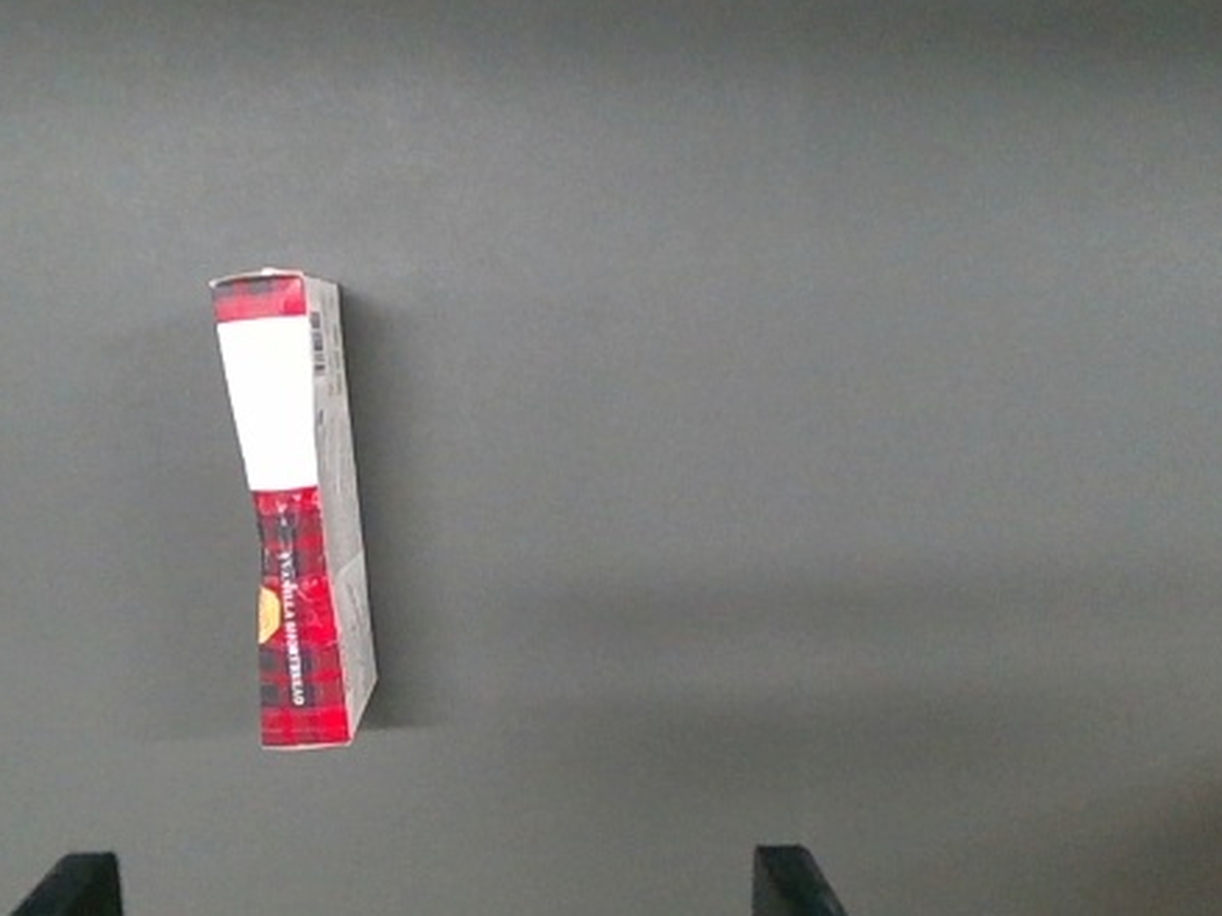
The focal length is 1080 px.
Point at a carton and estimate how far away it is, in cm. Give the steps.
Pixel: (296, 516)
Endpoints: (272, 270), (325, 748)
Size in the image = sqrt((325 - 272)^2 + (748 - 270)^2) = 481 px
Physical size: about 21.1 cm
Distance from the camera = focal length * physical size / size in the image = 1080 * 21.1 / 481 = 47.4 cm
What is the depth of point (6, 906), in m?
0.59
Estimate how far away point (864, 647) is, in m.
0.56
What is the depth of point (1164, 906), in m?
0.59
